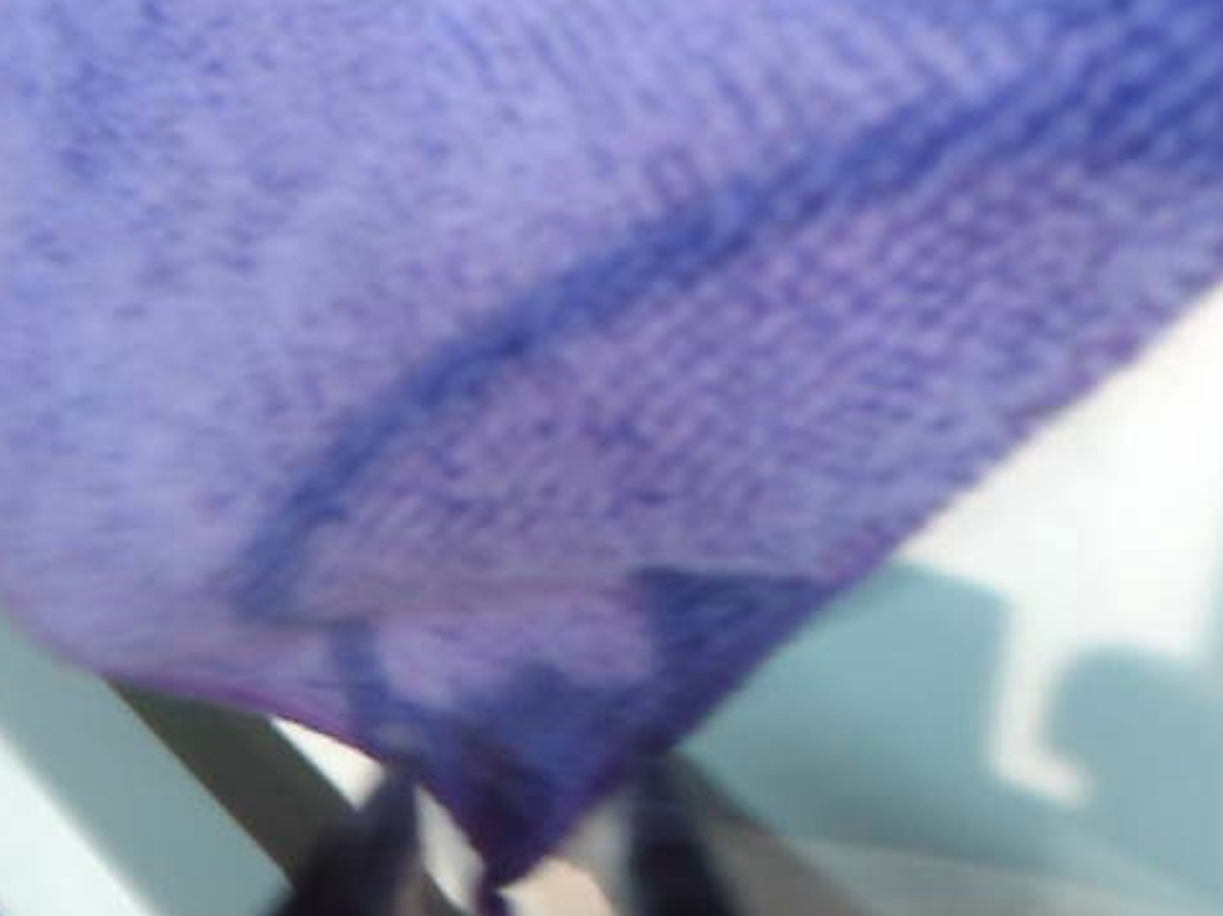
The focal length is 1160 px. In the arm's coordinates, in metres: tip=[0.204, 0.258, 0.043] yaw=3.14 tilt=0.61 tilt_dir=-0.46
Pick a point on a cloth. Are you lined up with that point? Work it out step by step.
Cloth: pixel (490, 173)
Where the gripper would land, going straight down: (570, 718)
Gap right in the picture ≈ -0.005 m
Gap up in the picture ≈ 0.047 m
Picture right, in the arm's axes = (cos(yaw), sin(yaw)) = (cos(3.14), sin(3.14)) = (-1.000, 0.002)
Picture up, in the arm's axes = (-sin(yaw), cos(yaw)) = (-0.002, -1.000)
Move = gap right × picture right + gap up × picture up = -0.005 × (-1.000, 0.002) + 0.047 × (-0.002, -1.000) = (0.005, -0.047) m
Goal = tip + move = (0.204, 0.258) + (0.005, -0.047) = (0.209, 0.211) m
Distance to move = √(0.005² + (-0.047)²) = 0.047 m
Lined up (within 0.02 m)? 0.047 ≥ 0.02, so no
